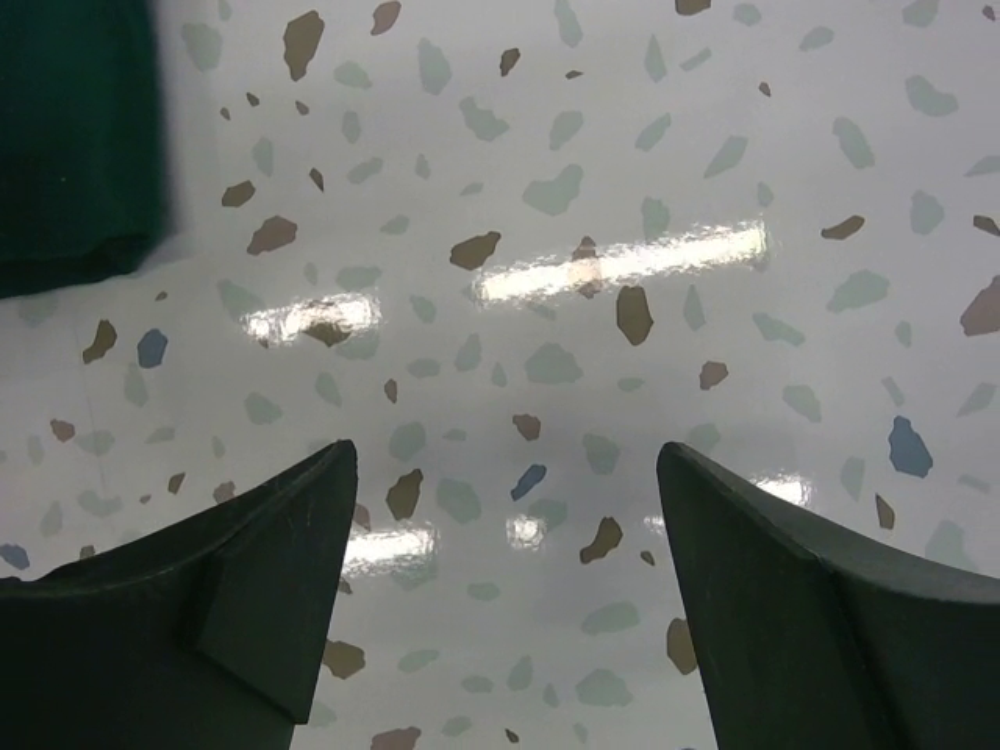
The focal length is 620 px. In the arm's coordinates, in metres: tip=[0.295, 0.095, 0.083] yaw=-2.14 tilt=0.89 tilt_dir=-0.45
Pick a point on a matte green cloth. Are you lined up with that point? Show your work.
Matte green cloth: pixel (82, 124)
Spot straight below the gripper: (537, 436)
Error right in the picture ≈ -0.149 m
Error up in the picture ≈ 0.105 m
Picture right, in the arm's axes = (cos(yaw), sin(yaw)) = (cos(-2.14), sin(-2.14)) = (-0.539, -0.842)
Picture up, in the arm's axes = (-sin(yaw), cos(yaw)) = (0.842, -0.539)
Move = error right × picture right + error up × picture up = -0.149 × (-0.539, -0.842) + 0.105 × (0.842, -0.539) = (0.169, 0.069) m
New position = tip + move = (0.295, 0.095) + (0.169, 0.069) = (0.464, 0.164) m
Distance to move = √(0.169² + 0.069²) = 0.183 m
Lined up (within 0.02 m)? 0.183 ≥ 0.02, so no
